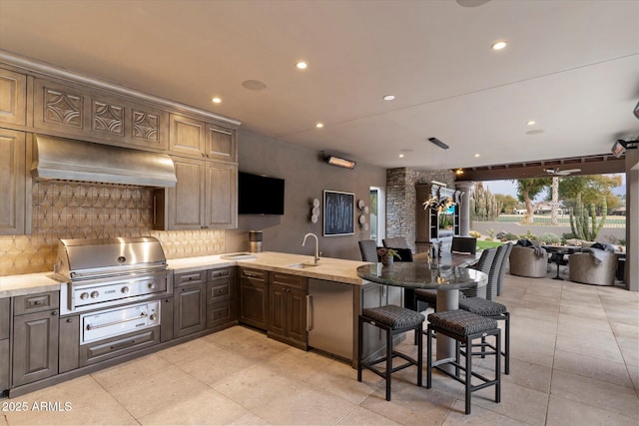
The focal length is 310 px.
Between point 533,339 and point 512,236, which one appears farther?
point 512,236

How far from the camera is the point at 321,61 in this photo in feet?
9.11

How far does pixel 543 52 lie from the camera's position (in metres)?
2.61

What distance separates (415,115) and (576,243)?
27.1 feet

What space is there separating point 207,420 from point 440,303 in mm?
2134

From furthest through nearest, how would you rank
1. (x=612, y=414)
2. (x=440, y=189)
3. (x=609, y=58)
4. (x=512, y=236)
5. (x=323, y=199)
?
(x=512, y=236) → (x=440, y=189) → (x=323, y=199) → (x=609, y=58) → (x=612, y=414)

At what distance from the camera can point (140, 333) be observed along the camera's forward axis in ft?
10.5

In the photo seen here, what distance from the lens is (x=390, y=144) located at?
600 cm

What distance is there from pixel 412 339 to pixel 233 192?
303 centimetres

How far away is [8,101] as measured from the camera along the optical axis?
2.63m

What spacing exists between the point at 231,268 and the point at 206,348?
3.24 ft

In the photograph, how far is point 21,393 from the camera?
249 centimetres

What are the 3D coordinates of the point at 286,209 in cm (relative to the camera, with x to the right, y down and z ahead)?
(-62, -7, 576)

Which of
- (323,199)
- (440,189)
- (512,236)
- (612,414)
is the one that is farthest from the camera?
(512,236)

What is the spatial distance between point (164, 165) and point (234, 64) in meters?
1.44

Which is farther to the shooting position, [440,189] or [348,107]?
[440,189]

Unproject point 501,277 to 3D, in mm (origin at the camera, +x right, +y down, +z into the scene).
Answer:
(3418, 1217, 5824)

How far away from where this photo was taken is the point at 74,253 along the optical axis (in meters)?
2.82

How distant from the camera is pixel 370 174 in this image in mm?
8273

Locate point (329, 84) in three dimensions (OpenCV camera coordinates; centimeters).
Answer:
(11, -136, 329)

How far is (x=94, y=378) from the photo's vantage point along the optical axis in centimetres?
277

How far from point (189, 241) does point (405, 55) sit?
11.4ft

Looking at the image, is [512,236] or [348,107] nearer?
[348,107]
